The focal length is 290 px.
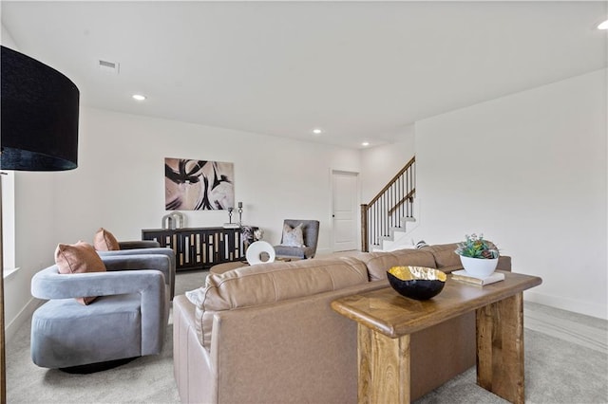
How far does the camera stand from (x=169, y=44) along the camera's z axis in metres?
2.43

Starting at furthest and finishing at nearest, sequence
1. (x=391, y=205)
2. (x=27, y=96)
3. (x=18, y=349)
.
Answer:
(x=391, y=205), (x=18, y=349), (x=27, y=96)

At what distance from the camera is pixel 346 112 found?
427 centimetres

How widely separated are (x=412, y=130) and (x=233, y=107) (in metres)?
3.20

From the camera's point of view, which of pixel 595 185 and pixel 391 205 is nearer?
pixel 595 185

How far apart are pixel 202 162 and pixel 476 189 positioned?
14.1ft

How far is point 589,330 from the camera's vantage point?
262 cm

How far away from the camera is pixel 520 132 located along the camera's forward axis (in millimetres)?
3537

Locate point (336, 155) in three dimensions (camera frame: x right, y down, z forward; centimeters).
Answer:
(77, -110, 669)

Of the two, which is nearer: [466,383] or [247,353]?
[247,353]

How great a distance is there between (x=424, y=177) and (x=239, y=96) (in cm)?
310

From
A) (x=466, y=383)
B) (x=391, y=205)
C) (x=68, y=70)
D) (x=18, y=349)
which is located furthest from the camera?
(x=391, y=205)

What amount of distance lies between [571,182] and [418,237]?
6.75 ft

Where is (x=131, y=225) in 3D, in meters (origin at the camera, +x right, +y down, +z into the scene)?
(-2.66, 0.36, 4.41)

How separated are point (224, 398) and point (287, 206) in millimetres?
4938

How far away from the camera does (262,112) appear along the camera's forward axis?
4.29 meters

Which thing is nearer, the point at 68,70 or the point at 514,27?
the point at 514,27

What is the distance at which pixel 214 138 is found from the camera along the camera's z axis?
5.10 metres

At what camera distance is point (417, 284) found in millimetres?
1207

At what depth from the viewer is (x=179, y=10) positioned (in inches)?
79.7

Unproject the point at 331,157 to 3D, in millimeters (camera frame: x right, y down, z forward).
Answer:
(625, -1020, 6598)

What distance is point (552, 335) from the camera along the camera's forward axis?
252cm

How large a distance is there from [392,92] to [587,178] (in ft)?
7.45
